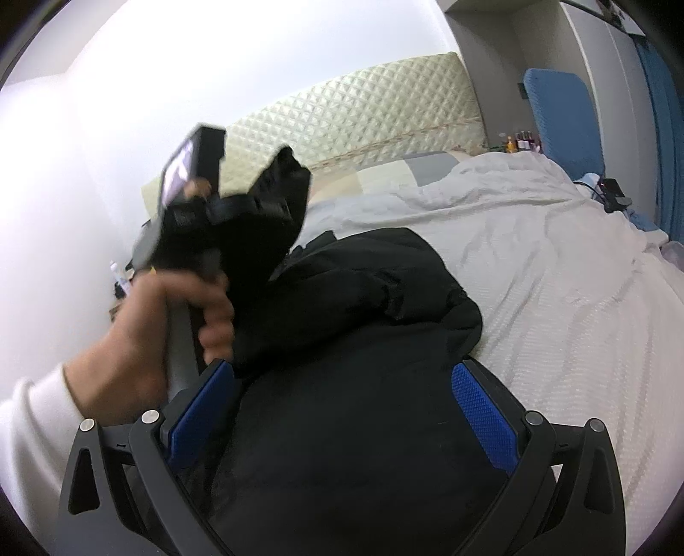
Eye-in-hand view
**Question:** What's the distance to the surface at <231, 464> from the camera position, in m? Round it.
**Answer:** 0.18 meters

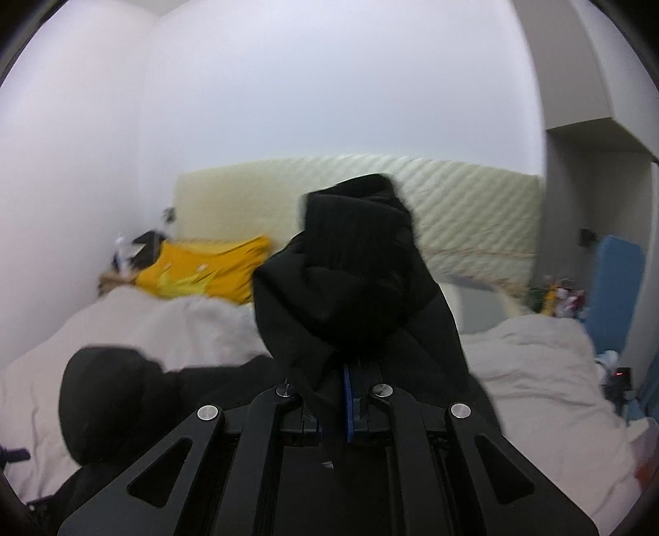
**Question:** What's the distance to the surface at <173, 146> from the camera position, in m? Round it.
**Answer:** 1.09 meters

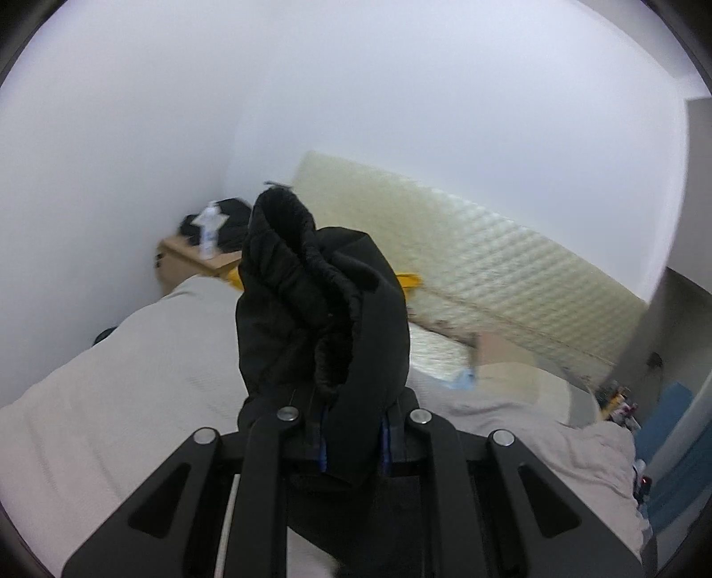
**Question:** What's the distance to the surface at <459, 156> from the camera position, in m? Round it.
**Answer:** 0.90 meters

